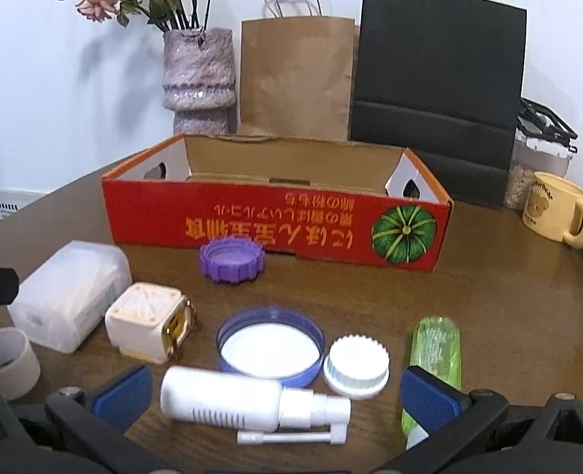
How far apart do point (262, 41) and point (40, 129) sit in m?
0.71

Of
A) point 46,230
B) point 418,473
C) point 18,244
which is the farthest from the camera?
point 46,230

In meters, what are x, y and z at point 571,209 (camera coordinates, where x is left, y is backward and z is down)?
(-0.392, -0.427, -0.051)

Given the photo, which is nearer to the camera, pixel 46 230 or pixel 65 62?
pixel 46 230

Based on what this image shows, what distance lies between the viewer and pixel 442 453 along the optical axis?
5.9cm

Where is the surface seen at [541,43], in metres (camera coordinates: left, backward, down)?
(-0.446, -0.509, -0.361)

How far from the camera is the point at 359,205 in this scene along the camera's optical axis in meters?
0.32

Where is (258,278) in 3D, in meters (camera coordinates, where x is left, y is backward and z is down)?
(0.029, -0.322, 0.035)

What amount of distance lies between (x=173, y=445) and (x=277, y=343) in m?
0.10

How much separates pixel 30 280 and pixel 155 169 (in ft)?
0.83

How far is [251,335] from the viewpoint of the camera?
249mm

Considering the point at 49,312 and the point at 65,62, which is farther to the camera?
the point at 65,62

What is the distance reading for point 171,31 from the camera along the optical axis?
1.839ft

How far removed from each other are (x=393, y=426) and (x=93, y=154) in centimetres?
94.3

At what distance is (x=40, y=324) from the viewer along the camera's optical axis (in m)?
0.21

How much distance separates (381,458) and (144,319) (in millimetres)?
158

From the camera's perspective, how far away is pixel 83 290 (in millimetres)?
233

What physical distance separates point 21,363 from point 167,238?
0.649 ft

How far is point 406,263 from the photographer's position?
0.35 meters

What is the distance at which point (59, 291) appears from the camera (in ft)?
0.74

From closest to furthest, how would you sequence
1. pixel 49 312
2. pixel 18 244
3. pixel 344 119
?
1. pixel 49 312
2. pixel 18 244
3. pixel 344 119

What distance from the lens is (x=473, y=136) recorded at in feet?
1.70

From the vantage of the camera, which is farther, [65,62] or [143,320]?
[65,62]
